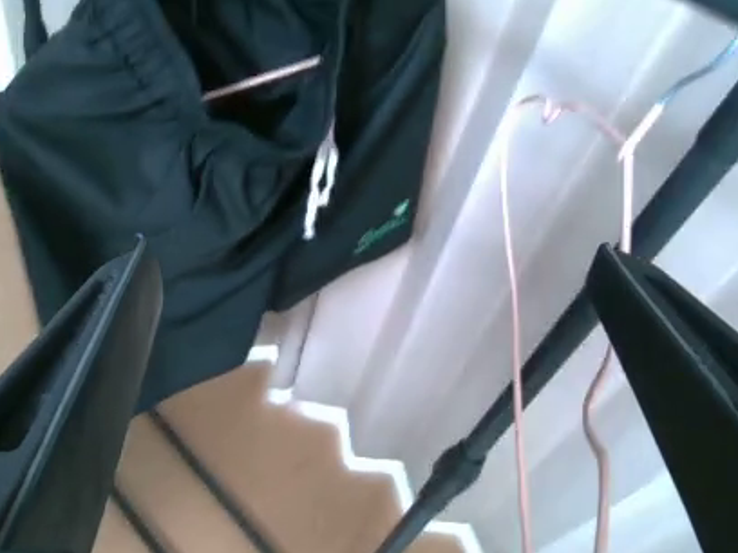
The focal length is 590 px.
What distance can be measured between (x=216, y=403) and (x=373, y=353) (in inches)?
17.14

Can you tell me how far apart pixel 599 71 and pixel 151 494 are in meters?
1.144

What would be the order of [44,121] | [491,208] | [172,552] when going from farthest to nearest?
1. [172,552]
2. [491,208]
3. [44,121]

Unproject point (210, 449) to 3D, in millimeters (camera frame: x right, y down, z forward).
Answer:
(-367, 401, 1313)

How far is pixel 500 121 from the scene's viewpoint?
2.613ft

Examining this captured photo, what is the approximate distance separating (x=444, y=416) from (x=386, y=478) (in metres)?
0.280

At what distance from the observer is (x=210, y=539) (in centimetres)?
117.6

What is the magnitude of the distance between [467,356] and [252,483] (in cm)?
57.9

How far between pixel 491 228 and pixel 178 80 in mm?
560

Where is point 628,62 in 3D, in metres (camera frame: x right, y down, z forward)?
(0.293, -0.242, 0.678)

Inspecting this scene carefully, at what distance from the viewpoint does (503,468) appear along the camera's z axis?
3.720 feet

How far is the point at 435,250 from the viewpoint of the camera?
38.52 inches

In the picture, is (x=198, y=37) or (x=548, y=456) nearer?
(x=198, y=37)

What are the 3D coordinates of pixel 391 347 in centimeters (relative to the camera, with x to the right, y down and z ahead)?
(4.4, 14.4, 116.7)

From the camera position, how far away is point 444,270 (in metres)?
0.971

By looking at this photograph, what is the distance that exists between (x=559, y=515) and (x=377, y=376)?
0.436 m

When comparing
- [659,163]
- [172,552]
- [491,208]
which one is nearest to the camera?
[659,163]

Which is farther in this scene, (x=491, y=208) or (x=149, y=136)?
(x=491, y=208)

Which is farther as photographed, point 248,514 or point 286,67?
point 248,514

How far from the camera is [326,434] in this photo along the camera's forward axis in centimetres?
141.7

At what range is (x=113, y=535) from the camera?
1124 millimetres

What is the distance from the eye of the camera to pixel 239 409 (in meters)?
1.403

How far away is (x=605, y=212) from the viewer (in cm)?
76.0
